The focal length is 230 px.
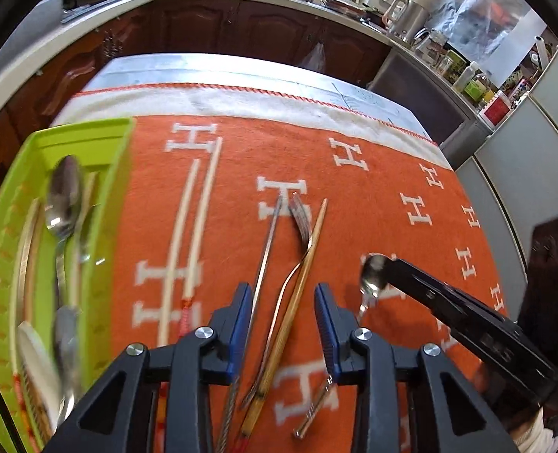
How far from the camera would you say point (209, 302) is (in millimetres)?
139

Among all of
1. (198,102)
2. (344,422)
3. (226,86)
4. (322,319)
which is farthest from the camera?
(226,86)

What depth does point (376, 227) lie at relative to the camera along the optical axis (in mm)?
214

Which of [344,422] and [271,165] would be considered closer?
[344,422]

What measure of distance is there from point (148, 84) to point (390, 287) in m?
0.366

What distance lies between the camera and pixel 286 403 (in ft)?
0.389

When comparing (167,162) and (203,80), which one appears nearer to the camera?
(167,162)

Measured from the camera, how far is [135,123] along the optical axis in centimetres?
19.3

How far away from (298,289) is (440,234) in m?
0.216

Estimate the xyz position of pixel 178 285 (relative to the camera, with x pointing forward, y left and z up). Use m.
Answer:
(0.138, 0.065, -0.038)

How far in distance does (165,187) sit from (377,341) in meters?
0.176

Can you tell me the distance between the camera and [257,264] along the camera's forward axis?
0.532 ft

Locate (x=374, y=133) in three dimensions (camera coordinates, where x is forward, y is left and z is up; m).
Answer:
(0.307, -0.141, 0.139)

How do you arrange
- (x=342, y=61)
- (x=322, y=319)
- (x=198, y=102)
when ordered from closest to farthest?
(x=322, y=319), (x=198, y=102), (x=342, y=61)

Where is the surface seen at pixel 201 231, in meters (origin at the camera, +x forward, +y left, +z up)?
(0.160, 0.055, -0.003)

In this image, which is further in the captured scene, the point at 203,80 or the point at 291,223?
the point at 203,80

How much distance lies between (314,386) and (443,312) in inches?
3.79

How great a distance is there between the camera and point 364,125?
310 mm

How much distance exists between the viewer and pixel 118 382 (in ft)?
0.161

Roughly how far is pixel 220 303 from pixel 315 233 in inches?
3.59

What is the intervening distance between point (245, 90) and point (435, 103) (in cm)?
79.3

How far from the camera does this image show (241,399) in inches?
4.46

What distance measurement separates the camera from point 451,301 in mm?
101
